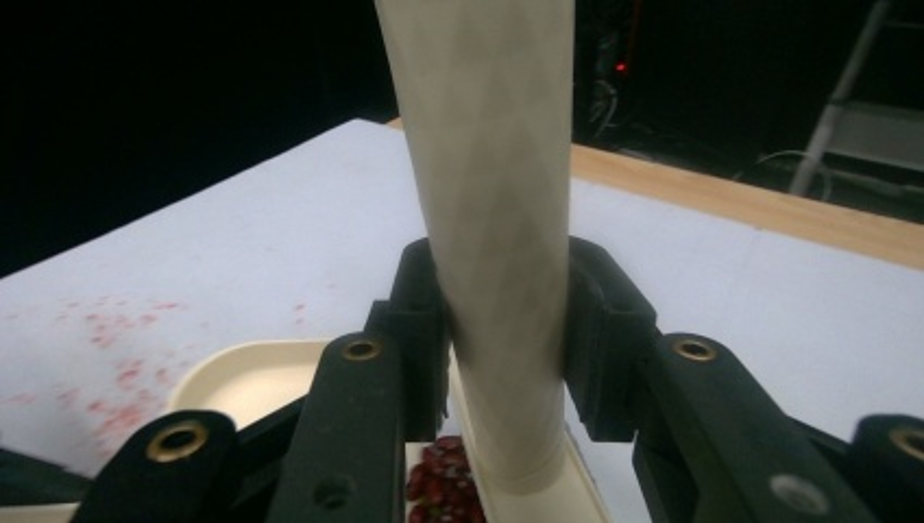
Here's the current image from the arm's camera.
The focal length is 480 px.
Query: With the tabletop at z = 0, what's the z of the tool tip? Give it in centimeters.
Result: Roughly 11.4 cm
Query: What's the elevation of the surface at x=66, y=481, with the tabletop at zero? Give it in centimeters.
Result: Roughly 3.3 cm
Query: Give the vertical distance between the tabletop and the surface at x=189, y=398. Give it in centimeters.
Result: Roughly 2.1 cm
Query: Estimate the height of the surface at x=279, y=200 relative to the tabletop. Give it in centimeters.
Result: Roughly 0.0 cm
